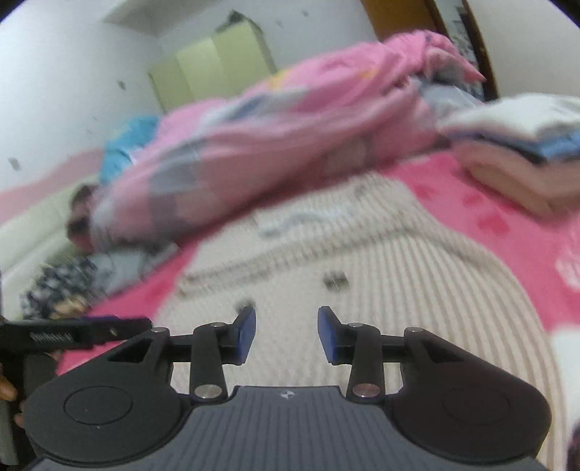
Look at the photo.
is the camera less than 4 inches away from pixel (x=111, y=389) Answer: Yes.
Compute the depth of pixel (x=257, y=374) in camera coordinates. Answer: I'd estimate 226 millimetres.
